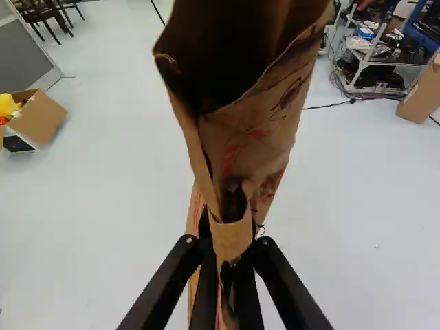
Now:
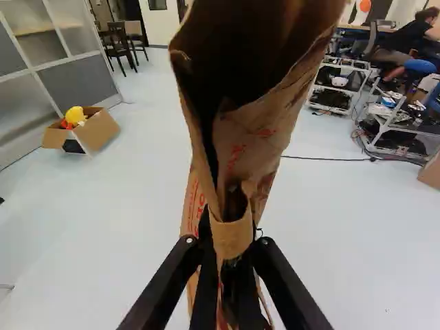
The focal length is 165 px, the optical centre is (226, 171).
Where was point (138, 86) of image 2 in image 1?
[78, 54]
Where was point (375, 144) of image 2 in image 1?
[355, 84]
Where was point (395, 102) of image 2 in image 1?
[374, 33]
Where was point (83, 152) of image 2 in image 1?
[31, 148]
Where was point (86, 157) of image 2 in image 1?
[35, 154]
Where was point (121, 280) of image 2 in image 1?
[114, 277]
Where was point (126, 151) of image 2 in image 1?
[82, 137]
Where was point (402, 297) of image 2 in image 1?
[389, 232]
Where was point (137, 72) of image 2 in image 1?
[73, 36]
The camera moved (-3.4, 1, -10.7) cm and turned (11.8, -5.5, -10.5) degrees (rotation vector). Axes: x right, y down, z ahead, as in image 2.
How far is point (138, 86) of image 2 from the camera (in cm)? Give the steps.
Same point in image 1: (78, 54)
Lens distortion: small
Corrected for the turn = (78, 54) rotated by (-11.8, 5.5, 10.5) degrees = (135, 86)
Disparity in x = 135 - 138 = -3 px, too small to triangulate
Depth by eye ≈ 307.5 cm
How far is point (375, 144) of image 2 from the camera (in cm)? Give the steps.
Same point in image 1: (355, 84)
Lens distortion: small
Corrected for the turn = (355, 84) rotated by (-11.8, 5.5, 10.5) degrees = (383, 144)
Disparity in x = 383 - 375 = 8 px, too small to triangulate
Depth by eye ≈ 153.9 cm
